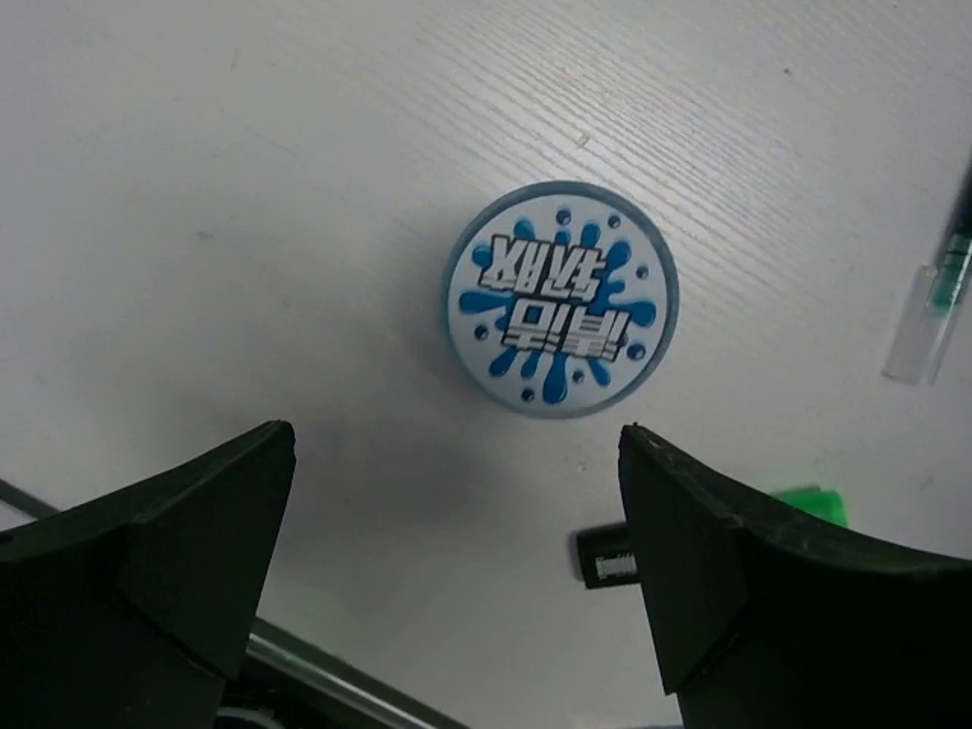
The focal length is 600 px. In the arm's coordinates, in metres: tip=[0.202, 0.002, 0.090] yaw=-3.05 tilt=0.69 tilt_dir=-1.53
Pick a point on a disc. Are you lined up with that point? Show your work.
Disc: at (561, 298)
Spot straight below the gripper: (453, 370)
Offset right in the image ≈ 0.030 m
Offset up in the image ≈ 0.033 m
Image right, in the arm's axes = (cos(yaw), sin(yaw)) = (cos(-3.05), sin(-3.05)) = (-0.996, -0.091)
Image up, in the arm's axes = (-sin(yaw), cos(yaw)) = (0.091, -0.996)
Move = offset right × image right + offset up × image up = 0.030 × (-0.996, -0.091) + 0.033 × (0.091, -0.996) = (-0.027, -0.036) m
Target = tip + move = (0.202, 0.002) + (-0.027, -0.036) = (0.175, -0.034) m
Length of the move = √((-0.027)² + (-0.036)²) = 0.045 m
Lined up (within 0.02 m)? 0.045 ≥ 0.02, so no
